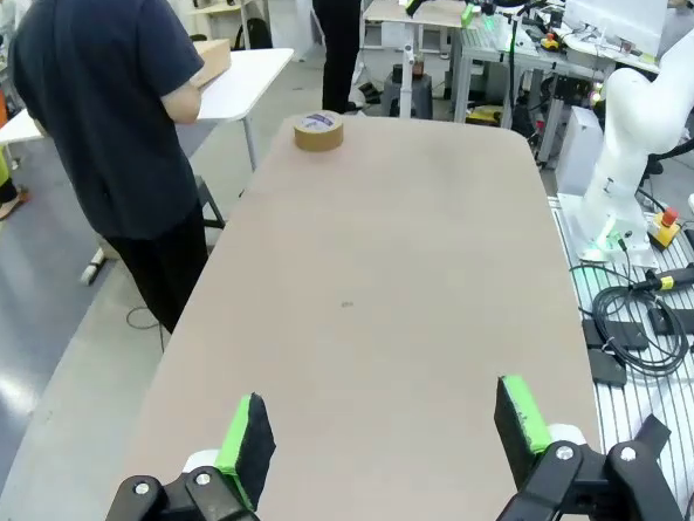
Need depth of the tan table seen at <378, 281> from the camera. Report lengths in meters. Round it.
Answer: 0.63
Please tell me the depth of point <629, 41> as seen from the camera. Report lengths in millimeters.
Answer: 1641
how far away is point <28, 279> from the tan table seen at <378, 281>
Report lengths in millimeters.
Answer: 2186
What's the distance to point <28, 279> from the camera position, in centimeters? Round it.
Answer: 187
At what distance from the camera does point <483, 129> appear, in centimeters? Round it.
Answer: 96
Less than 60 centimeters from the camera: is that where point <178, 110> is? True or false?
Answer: False
